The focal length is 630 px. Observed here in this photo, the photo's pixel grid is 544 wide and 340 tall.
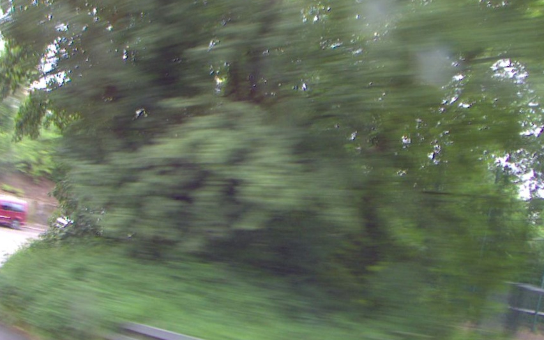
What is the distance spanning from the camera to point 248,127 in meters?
8.15

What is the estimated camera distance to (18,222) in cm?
4005

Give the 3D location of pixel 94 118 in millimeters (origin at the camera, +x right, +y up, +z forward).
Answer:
(-3064, 848, 10798)

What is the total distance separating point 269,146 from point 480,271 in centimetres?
379

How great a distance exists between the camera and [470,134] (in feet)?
32.0

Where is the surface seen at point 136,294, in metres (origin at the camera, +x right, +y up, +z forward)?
(-1.81, -1.59, 8.19)

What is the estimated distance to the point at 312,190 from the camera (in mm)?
8555

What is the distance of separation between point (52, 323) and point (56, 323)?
0.17 meters

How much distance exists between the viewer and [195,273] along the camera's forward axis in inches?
336

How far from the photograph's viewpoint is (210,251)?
9.71 m

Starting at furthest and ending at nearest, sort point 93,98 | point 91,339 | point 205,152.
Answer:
point 93,98
point 91,339
point 205,152

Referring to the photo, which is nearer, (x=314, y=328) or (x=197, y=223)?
(x=314, y=328)

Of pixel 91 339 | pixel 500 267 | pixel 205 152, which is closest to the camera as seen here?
pixel 205 152

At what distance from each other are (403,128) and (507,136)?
3.82m

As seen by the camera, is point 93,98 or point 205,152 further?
point 93,98

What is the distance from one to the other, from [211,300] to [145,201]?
1.70m

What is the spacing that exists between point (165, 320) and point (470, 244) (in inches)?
205

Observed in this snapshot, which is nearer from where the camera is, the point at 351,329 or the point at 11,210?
the point at 351,329

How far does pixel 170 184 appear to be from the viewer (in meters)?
8.89

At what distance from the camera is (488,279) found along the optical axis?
9.88 meters

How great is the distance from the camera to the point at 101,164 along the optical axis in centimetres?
1141

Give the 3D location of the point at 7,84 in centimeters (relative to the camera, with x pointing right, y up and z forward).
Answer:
(-832, 258, 1958)

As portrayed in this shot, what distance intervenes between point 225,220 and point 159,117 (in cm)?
225
